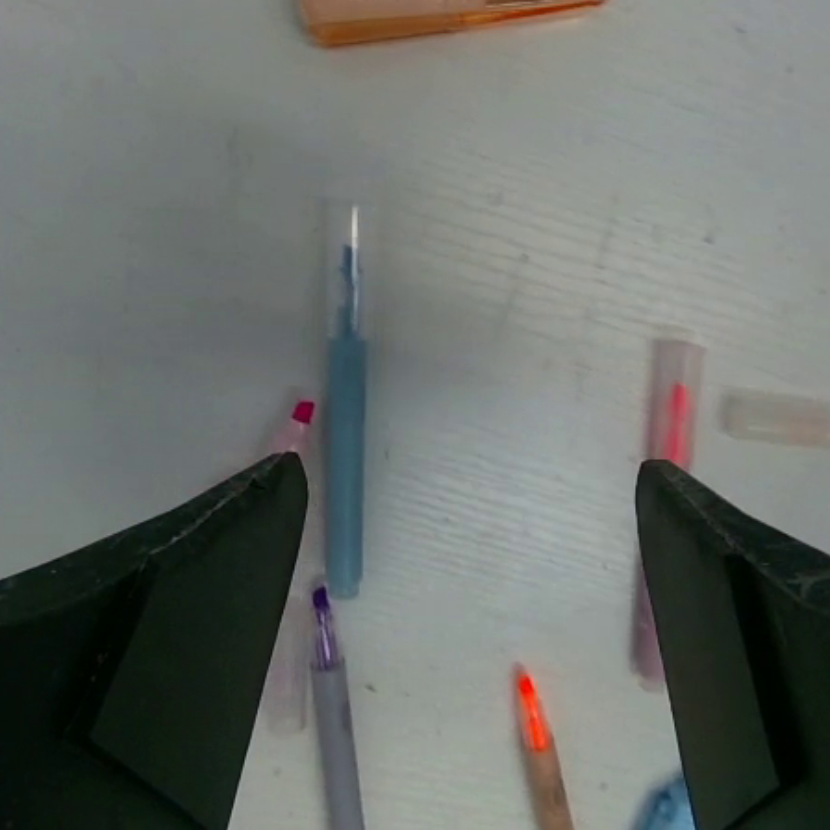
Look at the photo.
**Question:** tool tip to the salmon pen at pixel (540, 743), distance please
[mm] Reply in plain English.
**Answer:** Straight-line range from the fingertips to the salmon pen at pixel (540, 743): 146 millimeters.

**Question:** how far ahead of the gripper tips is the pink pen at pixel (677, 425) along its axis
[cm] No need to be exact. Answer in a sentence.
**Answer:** Only counting the approach direction, the pink pen at pixel (677, 425) is forward of the fingertip plane by 6 centimeters.

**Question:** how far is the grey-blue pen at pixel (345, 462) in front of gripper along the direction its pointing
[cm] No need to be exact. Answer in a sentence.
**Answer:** The approach-axis offset between the TCP and the grey-blue pen at pixel (345, 462) is 4 centimeters.

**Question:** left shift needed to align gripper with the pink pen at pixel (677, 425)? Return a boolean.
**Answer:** False

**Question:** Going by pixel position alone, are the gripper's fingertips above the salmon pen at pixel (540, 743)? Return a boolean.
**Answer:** True.

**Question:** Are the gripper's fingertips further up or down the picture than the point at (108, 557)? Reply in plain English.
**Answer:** In the picture, the gripper's fingertips appear further up.

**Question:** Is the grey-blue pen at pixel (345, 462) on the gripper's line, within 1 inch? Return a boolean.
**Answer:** False

